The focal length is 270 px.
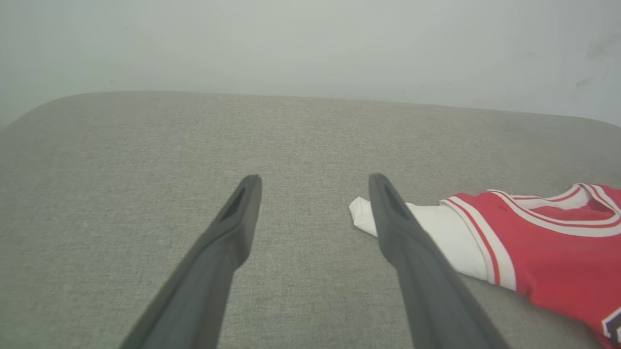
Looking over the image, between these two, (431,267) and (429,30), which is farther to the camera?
(429,30)

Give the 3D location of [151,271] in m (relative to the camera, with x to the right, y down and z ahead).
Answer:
(-0.118, 0.072, 0.208)

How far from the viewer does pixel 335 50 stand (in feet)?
1.78

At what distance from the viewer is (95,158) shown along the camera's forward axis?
0.29 metres

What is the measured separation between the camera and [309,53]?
0.54 metres

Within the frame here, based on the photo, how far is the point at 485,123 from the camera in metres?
0.42

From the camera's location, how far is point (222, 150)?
1.026 feet

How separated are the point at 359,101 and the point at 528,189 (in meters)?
0.27

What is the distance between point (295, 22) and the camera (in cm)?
50.4

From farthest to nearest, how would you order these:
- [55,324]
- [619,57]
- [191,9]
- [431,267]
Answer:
[619,57] > [191,9] > [55,324] > [431,267]

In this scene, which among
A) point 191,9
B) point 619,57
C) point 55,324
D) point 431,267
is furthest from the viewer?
point 619,57

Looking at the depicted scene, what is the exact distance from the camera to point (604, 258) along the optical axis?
197 millimetres

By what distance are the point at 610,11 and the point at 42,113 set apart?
106.7 cm

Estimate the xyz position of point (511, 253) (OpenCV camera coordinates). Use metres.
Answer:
(0.156, 0.062, 0.202)

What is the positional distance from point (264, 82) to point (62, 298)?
1.605ft

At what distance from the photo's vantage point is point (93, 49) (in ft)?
1.70

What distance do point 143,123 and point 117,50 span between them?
0.969ft

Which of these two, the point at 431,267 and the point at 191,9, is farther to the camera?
the point at 191,9

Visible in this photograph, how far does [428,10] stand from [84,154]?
59.6cm

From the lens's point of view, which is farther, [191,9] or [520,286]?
[191,9]

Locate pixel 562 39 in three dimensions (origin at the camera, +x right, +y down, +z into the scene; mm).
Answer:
(566, -305, 545)

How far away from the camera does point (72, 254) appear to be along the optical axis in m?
0.21

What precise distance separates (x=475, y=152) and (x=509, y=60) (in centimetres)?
40.1
